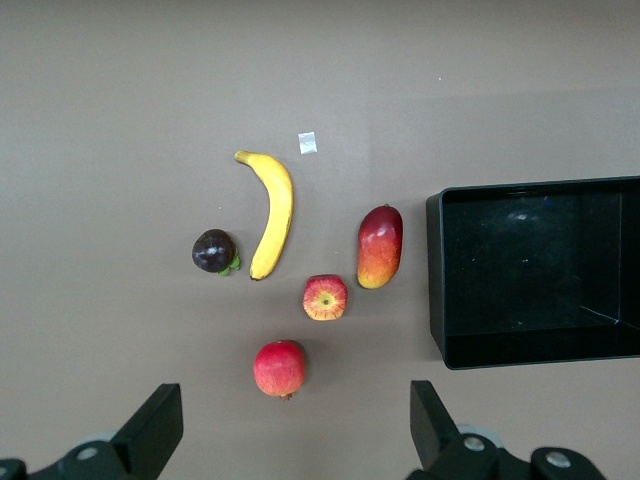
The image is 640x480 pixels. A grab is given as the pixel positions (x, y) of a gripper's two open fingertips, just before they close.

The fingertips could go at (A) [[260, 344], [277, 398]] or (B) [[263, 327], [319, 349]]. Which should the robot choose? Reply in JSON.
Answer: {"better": "A", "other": "misses"}

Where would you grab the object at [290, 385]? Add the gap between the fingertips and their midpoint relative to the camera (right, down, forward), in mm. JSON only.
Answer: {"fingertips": [[250, 360], [309, 373]], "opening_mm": 90, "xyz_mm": [-64, 183, 578]}

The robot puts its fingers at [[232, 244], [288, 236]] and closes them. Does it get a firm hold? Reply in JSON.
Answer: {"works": false, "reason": "blocked"}

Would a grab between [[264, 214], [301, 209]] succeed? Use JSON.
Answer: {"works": true}

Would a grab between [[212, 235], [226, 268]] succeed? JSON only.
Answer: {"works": false, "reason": "too_narrow"}

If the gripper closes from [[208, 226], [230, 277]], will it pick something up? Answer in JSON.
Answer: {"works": true}

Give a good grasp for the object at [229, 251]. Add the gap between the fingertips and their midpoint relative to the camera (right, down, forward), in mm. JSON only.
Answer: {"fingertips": [[202, 225], [231, 279]], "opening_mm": 90, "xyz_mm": [-156, 12, 574]}

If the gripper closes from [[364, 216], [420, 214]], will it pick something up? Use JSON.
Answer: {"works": false, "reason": "off_balance"}

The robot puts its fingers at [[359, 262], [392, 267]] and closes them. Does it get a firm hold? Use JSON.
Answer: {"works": false, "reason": "too_narrow"}

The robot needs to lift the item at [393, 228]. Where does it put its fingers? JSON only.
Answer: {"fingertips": [[350, 244], [406, 246]]}

